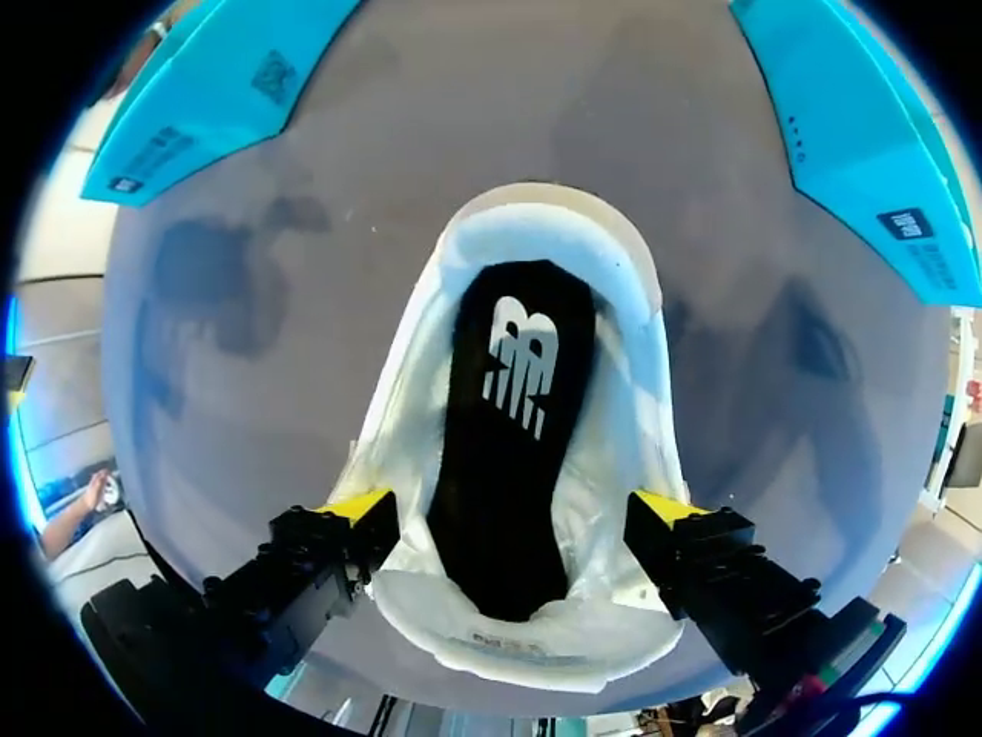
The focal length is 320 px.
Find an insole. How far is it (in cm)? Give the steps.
Pixel: (527, 321)
Opposite edges: (446, 431), (566, 445)
Apparent span = sqrt((566 - 446)^2 + (445 - 431)^2) = 121 px
Real span: about 5.3 cm
Distance = focal length * real span / apparent span = 320 * 5.3 / 121 = 14.0 cm
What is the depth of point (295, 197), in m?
0.163
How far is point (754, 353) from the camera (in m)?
0.168
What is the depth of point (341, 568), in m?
0.062
